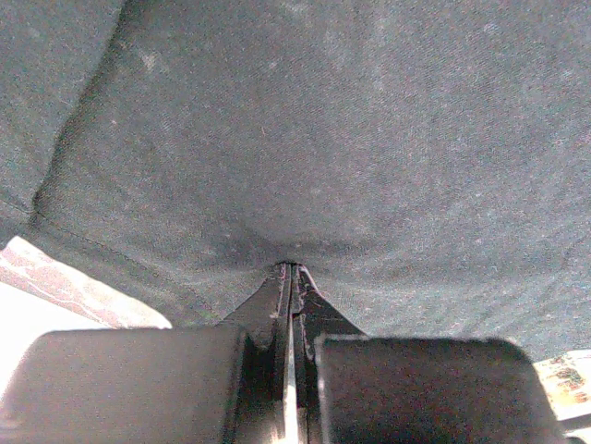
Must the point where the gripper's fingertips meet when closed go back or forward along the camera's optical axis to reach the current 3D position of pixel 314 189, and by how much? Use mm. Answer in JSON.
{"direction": "back", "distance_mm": 27}

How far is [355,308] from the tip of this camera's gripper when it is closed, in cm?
4.3

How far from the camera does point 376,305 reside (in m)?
0.169

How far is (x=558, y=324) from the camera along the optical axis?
169 mm

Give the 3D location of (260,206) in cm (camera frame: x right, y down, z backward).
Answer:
(-1.3, -0.7, -12.9)

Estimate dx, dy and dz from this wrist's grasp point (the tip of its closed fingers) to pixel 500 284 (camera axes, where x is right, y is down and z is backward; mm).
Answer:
(88, 5, -1)

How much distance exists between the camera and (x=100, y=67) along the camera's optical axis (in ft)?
0.318

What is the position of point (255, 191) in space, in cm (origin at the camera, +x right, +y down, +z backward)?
(-1.4, -1.1, -12.4)

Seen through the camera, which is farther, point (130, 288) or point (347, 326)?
point (130, 288)

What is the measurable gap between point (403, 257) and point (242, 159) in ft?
0.241

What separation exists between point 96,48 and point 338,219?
0.293 feet

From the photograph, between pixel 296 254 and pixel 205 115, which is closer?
pixel 205 115

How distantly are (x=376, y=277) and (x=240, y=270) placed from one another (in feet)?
0.188

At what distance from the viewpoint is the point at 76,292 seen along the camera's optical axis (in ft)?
0.559

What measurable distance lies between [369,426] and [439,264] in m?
0.125

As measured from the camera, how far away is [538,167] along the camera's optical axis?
0.367 ft

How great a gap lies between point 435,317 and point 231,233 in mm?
107

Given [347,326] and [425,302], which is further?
[425,302]

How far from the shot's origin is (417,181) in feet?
0.387

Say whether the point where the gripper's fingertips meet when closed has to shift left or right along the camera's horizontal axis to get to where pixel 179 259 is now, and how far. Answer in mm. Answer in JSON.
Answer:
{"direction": "left", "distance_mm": 47}

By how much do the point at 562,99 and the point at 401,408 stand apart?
0.347ft

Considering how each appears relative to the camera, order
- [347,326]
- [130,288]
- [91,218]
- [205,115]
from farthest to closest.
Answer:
[130,288], [91,218], [205,115], [347,326]

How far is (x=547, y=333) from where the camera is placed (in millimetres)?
175

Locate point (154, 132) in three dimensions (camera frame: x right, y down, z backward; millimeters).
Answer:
(-44, -29, -111)

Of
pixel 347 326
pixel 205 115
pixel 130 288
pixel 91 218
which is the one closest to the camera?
pixel 347 326

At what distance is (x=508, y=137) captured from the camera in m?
0.106

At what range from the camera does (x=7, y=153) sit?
11.4cm
